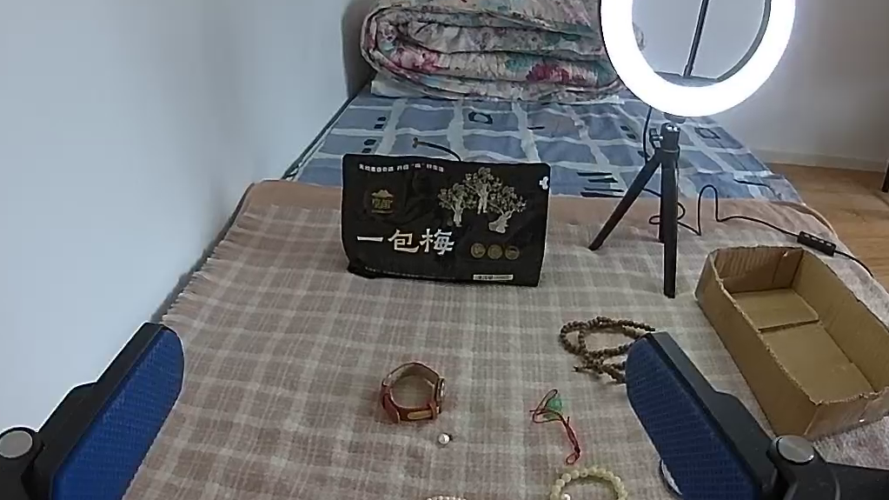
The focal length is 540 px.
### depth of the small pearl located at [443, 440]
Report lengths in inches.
16 inches

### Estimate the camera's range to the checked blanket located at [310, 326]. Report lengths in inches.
22 inches

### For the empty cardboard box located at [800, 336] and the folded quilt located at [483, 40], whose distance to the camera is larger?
The folded quilt

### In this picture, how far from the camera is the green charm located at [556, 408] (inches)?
17 inches

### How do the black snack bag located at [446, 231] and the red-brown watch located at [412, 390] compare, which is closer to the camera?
The red-brown watch

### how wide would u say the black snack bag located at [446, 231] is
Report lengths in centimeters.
15 centimeters

